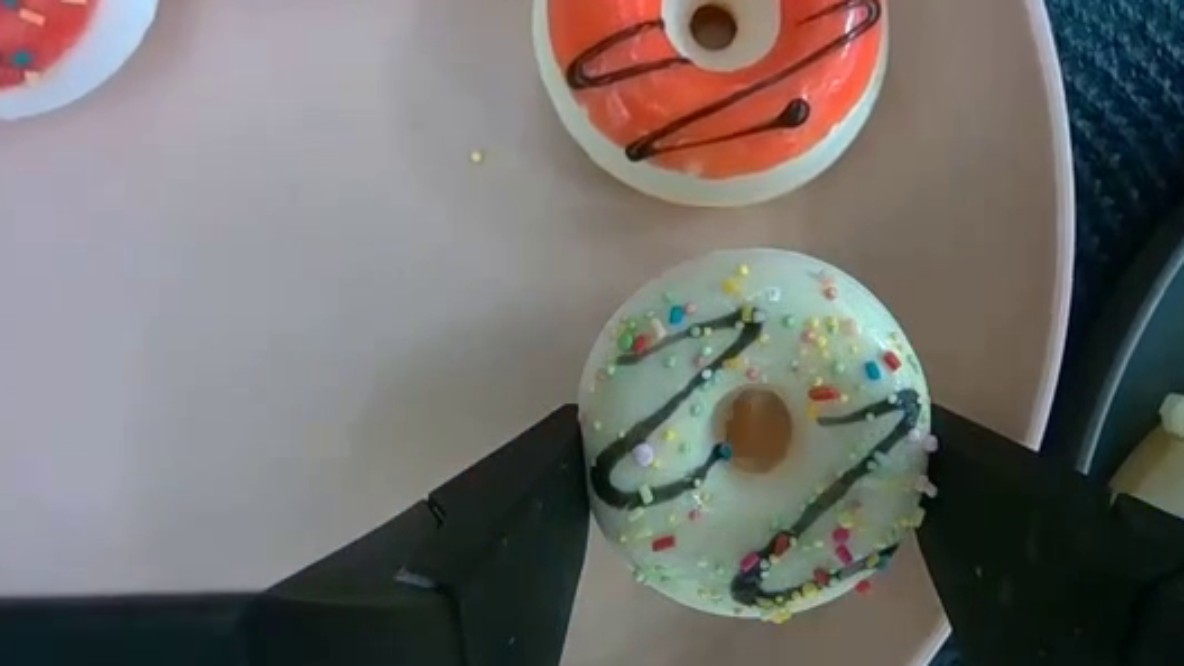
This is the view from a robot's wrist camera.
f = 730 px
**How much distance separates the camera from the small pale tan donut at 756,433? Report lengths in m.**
0.095 meters

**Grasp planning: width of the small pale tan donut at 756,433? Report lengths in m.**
0.043 meters

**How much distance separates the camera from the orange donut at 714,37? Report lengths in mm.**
105 millimeters

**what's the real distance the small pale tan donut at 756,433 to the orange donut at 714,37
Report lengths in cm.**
5.7 centimeters

